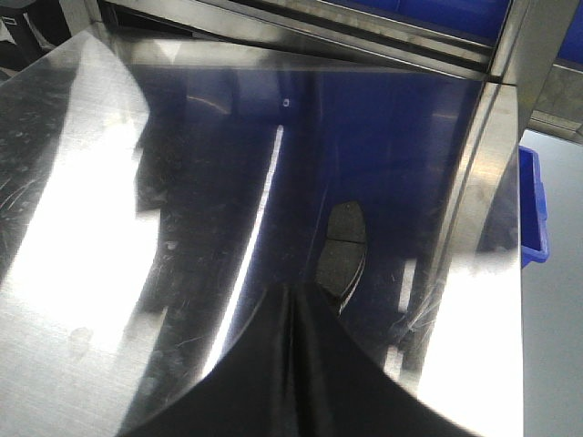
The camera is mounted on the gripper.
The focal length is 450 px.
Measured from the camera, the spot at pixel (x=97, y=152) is four hundred sixty-seven millimetres away.
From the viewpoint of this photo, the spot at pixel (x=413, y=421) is sixty-one millimetres away.
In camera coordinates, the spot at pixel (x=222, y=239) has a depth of three hundred eighty-six millimetres.
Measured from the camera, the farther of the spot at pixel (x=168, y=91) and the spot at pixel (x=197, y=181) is the spot at pixel (x=168, y=91).
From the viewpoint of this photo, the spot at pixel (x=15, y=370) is three hundred three millimetres away.
